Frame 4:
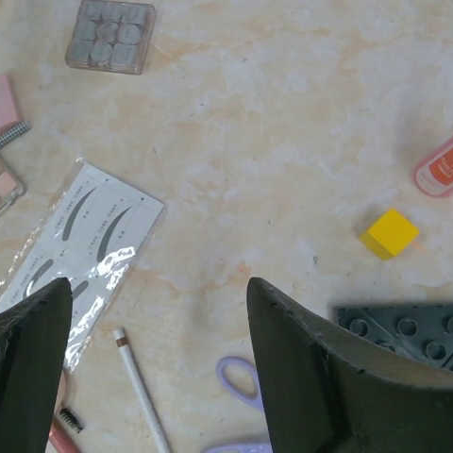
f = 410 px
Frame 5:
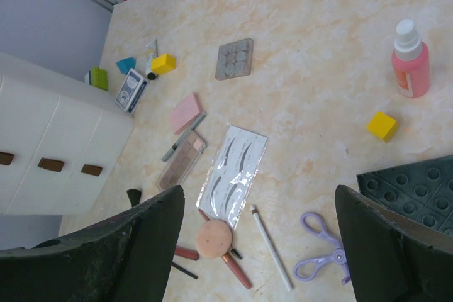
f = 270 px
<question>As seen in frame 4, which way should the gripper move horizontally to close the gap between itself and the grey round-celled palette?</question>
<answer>left</answer>
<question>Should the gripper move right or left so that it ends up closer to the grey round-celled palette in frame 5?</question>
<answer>right</answer>
